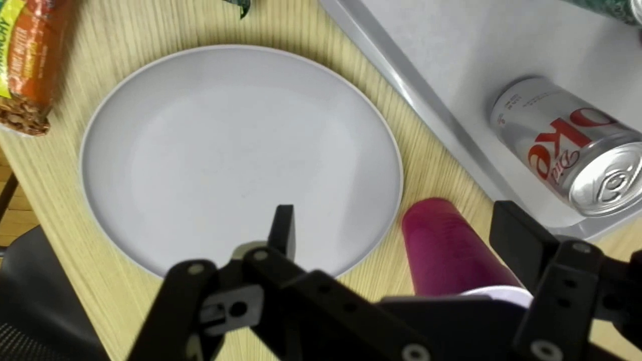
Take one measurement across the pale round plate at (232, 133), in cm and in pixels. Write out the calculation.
Real size ≈ 25.4 cm
Edge pixels: (80, 161), (400, 160)
Size in the image = √((400 - 80)² + (161 - 160)²) = 320 px
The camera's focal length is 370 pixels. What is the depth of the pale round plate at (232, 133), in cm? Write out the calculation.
Depth = focal length × real size / size in the image = 370 × 25.4 / 320 = 29.4 cm
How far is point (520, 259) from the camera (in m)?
0.138
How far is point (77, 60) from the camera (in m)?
0.256
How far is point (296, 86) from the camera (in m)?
0.273
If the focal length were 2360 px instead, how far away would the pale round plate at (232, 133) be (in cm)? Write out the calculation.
Depth = focal length × real size / size in the image = 2360 × 25.4 / 320 = 187.3 cm
